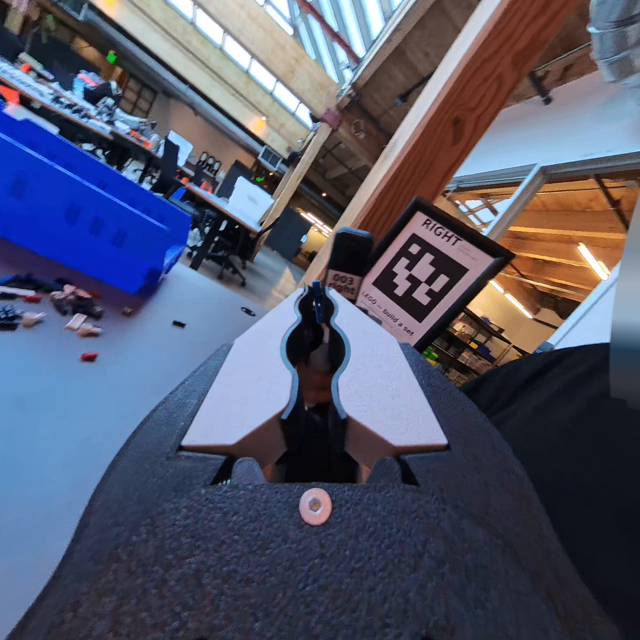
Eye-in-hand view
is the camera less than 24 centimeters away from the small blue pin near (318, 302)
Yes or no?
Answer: yes
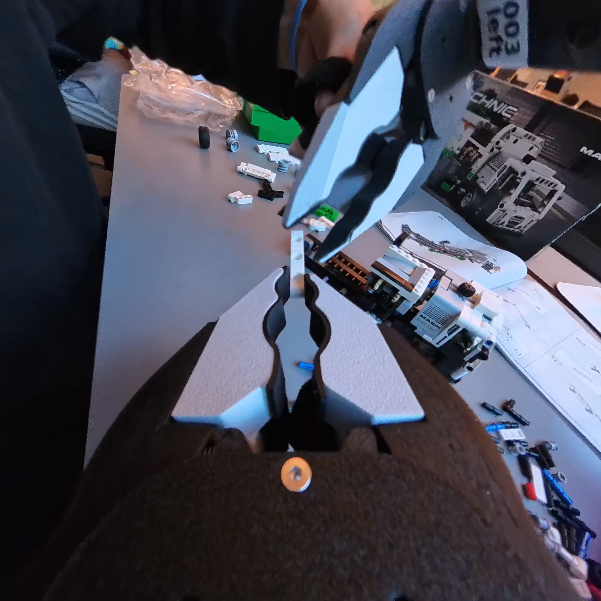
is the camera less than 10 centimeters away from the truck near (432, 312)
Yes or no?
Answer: no
